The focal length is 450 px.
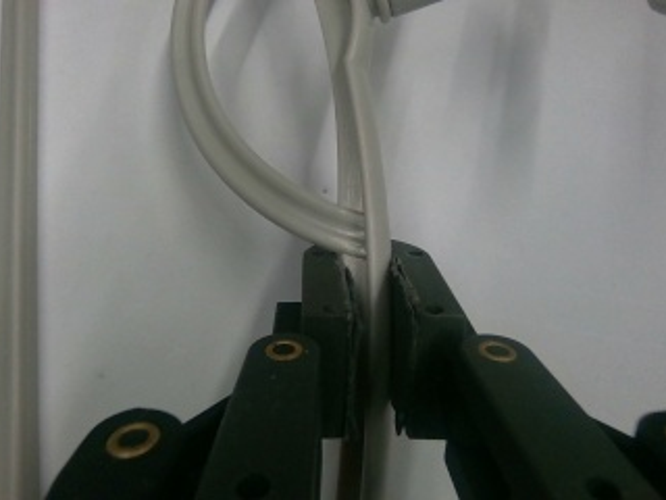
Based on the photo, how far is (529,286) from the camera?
0.394 ft

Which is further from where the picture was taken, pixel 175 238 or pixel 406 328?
pixel 175 238

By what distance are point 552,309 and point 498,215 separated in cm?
2.9

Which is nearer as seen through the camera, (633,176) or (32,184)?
(32,184)

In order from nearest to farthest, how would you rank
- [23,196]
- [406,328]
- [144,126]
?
[406,328]
[23,196]
[144,126]

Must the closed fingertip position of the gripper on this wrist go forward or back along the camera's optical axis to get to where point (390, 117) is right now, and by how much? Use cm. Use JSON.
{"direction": "forward", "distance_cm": 2.2}

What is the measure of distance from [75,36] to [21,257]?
0.267ft

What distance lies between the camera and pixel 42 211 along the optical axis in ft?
0.357

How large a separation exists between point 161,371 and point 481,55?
0.133 m

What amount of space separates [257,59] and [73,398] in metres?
0.108

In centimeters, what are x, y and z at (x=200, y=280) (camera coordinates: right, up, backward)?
(-3.3, -0.8, -11.3)

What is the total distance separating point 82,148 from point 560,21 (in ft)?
0.515

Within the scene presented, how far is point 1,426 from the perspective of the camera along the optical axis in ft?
0.301

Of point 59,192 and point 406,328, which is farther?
point 59,192

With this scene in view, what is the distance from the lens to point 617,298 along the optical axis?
12.0cm

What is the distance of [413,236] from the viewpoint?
12.3 cm

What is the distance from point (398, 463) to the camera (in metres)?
0.085

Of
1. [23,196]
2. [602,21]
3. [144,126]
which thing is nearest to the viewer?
[23,196]

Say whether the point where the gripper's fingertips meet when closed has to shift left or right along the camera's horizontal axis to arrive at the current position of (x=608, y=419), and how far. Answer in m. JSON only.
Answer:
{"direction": "right", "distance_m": 0.060}

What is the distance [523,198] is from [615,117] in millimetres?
43

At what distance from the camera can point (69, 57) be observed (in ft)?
0.454

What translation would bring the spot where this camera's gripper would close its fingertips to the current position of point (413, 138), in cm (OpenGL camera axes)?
(1.7, 4.0, -2.0)

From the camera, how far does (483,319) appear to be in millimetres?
117

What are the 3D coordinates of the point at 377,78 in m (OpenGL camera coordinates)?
(0.014, 0.053, -0.140)

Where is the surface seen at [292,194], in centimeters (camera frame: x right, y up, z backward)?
(-0.9, 1.1, -9.4)

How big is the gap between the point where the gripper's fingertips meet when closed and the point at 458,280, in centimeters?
2.7

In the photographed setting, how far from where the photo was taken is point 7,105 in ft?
0.388
